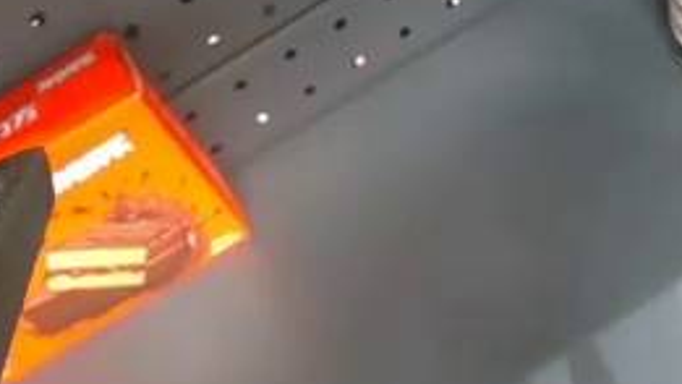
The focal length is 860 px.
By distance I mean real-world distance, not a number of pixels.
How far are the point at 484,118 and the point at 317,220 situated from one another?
0.08m

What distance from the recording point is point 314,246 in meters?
0.36

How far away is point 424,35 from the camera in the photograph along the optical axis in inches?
15.33

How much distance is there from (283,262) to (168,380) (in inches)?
2.61

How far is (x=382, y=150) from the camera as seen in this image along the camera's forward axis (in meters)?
0.37

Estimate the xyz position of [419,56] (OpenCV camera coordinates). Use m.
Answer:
(0.035, -0.062, 0.396)

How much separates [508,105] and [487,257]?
0.240 ft

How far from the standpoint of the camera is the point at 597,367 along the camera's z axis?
292 mm

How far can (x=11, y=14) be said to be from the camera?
0.992ft

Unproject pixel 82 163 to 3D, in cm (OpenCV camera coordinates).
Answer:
(-9.0, -1.0, 29.9)

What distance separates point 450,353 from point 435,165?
0.09 m

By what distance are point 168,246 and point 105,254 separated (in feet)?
0.09

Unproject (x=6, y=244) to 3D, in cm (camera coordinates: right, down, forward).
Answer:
(-4.3, 0.7, 10.8)

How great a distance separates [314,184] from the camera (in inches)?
14.76

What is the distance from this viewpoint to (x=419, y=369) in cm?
31.0

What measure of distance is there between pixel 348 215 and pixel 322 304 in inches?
1.64

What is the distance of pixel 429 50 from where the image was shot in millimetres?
397

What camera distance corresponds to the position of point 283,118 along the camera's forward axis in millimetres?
386
